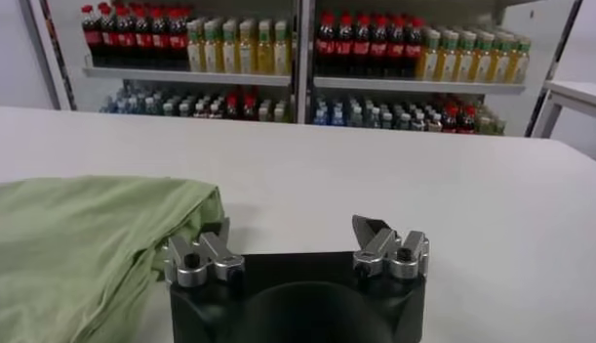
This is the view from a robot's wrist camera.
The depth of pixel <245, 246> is 30.7 centimeters.
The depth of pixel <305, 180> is 42.2 centimeters.
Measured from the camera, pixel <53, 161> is 44.1 centimeters away.
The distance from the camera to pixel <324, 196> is 39.0 centimeters.
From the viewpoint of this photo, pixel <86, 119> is 58.7 centimeters away.
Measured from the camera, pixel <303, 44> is 120.0 centimeters away.
